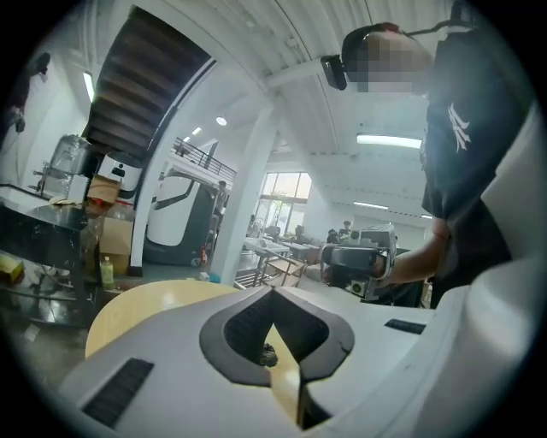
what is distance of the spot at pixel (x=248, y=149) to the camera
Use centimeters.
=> Approximately 148.3cm.
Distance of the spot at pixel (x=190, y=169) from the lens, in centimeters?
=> Somewhere near 518.3cm.
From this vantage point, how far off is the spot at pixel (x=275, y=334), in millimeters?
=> Somewhere near 331mm.
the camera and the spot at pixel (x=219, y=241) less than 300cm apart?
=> Yes
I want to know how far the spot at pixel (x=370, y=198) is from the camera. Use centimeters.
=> Roughly 402.4cm.
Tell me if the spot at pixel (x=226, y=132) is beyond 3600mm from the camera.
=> Yes
